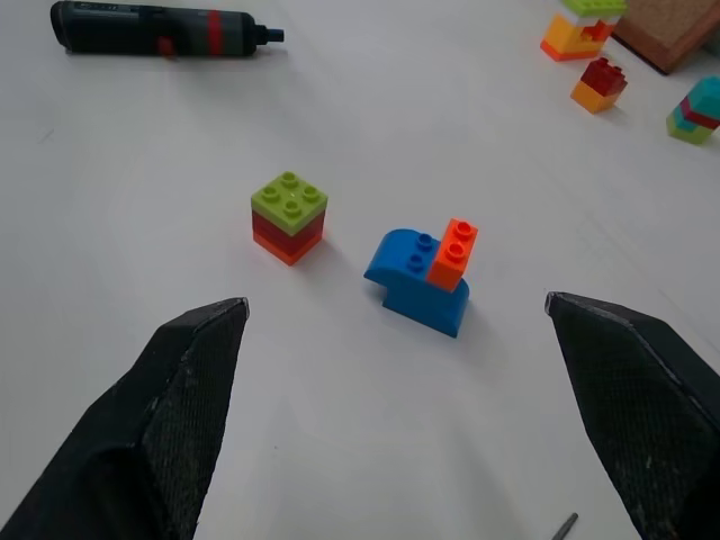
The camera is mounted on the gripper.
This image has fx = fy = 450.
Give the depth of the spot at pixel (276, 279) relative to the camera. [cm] About 25.6 cm
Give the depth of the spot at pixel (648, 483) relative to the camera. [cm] About 6.8 cm
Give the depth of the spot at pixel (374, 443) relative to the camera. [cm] About 21.2 cm
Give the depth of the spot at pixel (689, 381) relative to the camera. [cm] About 6.3 cm
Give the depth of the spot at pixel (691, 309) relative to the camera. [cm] About 29.9 cm
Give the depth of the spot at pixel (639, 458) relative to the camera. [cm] About 7.0 cm
